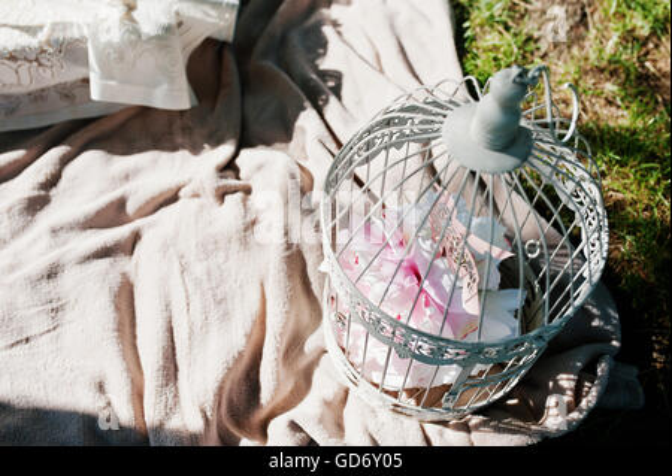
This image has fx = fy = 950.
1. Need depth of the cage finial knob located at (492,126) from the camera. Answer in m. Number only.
0.665
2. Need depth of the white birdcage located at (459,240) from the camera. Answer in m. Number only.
0.806
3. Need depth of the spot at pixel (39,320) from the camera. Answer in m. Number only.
0.914
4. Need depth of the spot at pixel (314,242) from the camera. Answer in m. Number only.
0.947
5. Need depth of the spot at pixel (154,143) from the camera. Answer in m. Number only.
1.036
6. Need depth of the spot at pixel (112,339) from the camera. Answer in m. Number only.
0.902
